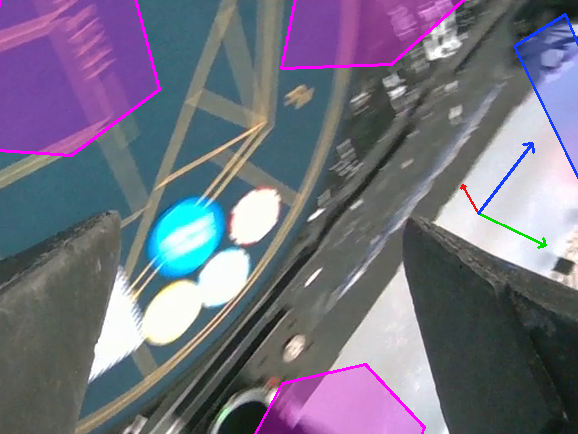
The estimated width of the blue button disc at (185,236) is 6.1 centimetres.
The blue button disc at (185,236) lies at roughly 33.5 centimetres from the camera.
